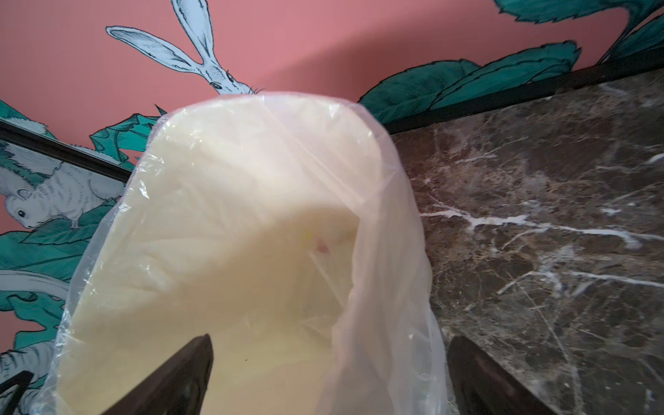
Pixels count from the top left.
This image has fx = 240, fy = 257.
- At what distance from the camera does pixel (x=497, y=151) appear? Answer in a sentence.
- It's roughly 314 mm from the lens.
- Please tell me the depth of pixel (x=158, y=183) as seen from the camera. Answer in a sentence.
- Pixel (x=158, y=183) sits about 216 mm away.
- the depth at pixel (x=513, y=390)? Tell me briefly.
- 62 mm, roughly.
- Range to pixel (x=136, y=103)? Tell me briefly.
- About 438 mm from the camera.
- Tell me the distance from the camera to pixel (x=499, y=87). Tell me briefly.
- 353 mm, roughly.
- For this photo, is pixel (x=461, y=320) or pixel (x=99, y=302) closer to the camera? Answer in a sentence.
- The nearer one is pixel (x=99, y=302).
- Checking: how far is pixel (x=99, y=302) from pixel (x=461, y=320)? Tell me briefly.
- approx 366 mm
